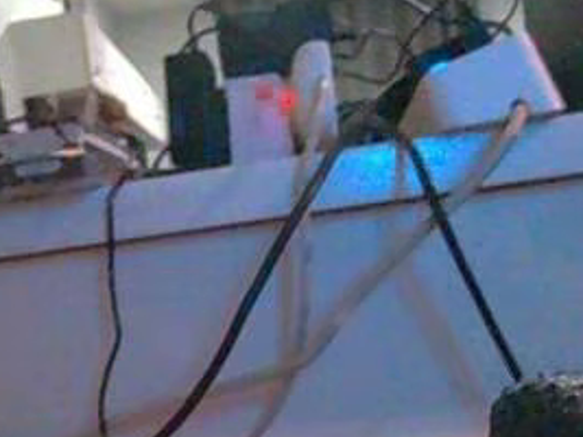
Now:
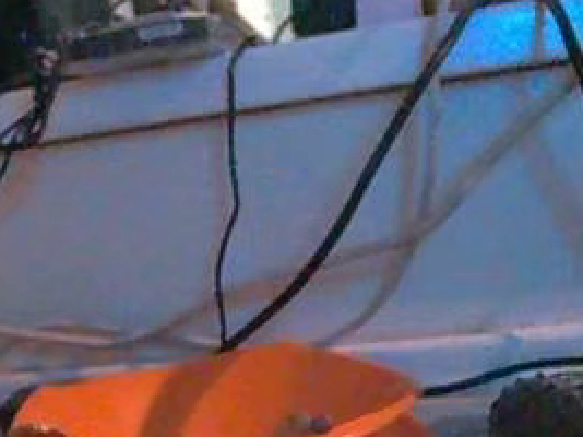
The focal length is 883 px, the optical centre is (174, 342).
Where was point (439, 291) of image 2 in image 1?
[320, 417]
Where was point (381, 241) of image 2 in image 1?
[261, 370]
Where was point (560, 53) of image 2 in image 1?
[419, 193]
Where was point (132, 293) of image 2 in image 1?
[14, 424]
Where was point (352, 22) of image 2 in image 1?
[227, 158]
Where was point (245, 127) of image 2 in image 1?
[125, 257]
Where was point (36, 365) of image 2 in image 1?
out of view
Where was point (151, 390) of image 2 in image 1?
out of view
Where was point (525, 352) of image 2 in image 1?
out of view
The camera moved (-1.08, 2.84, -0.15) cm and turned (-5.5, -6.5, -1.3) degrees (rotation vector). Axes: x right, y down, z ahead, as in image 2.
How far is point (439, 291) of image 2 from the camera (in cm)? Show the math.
Same point in image 1: (320, 417)
Lens distortion: small
With the camera's turn undone = (320, 417) rotated by (5.5, 6.5, 1.3) degrees = (424, 337)
Shift in y = 337 - 291 = 46 px
Pixels from centre = 337 - 342 = -5 px
Depth = (focal length × move down - pixels from centre × move ahead) / shift = (883 × 2.84 - (-5) × (-0.15)) / 46 = (2507.72 - 0.75) / 46 = 2506.97 / 46 = 54.5 cm
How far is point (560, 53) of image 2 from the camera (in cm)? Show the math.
Same point in image 1: (419, 193)
Lens distortion: small
With the camera's turn undone = (419, 193) rotated by (5.5, 6.5, 1.3) degrees = (542, 103)
Shift in y = 103 - 53 = 50 px
Pixels from centre = 103 - 342 = -239 px
Depth = (focal length × move down - pixels from centre × move ahead) / shift = (883 × 2.84 - (-239) × (-0.15)) / 50 = (2507.72 - 35.85) / 50 = 2471.87 / 50 = 49.4 cm
